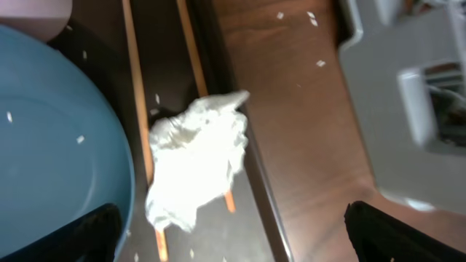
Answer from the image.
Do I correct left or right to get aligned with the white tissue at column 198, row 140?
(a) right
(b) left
b
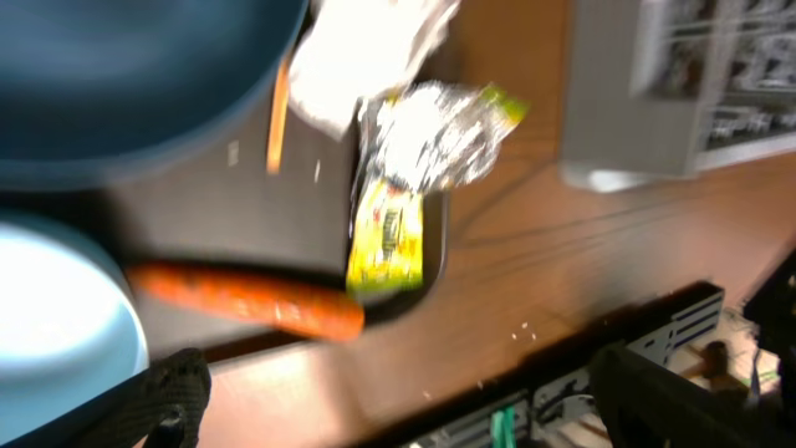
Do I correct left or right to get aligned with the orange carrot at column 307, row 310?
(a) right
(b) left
b
